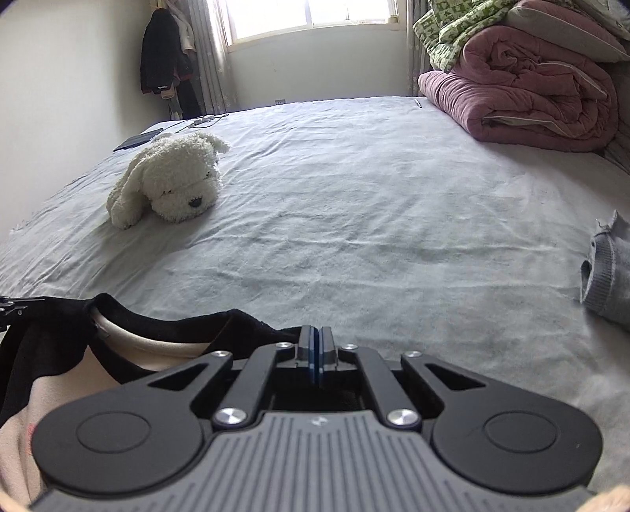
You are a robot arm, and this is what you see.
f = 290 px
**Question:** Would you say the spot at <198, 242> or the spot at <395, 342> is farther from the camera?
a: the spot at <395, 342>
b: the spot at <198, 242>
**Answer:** b: the spot at <198, 242>

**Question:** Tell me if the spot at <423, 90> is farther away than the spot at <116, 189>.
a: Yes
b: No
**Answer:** a: Yes

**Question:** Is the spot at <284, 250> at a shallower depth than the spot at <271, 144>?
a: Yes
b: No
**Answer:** a: Yes

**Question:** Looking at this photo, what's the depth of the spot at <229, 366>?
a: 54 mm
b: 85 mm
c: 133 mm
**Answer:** b: 85 mm

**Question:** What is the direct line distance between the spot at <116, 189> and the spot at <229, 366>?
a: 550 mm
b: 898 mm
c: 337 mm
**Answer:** a: 550 mm

